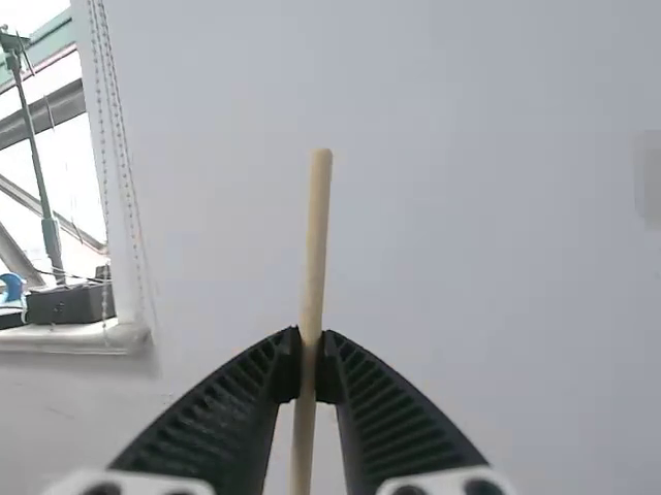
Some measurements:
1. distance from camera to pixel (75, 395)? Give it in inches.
roughly 22in
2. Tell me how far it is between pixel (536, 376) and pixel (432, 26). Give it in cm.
roughly 28cm
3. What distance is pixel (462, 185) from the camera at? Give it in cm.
roughly 35cm
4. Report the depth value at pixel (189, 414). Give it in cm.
roughly 9cm
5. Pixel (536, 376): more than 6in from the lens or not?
yes
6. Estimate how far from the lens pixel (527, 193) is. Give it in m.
roughly 0.34m
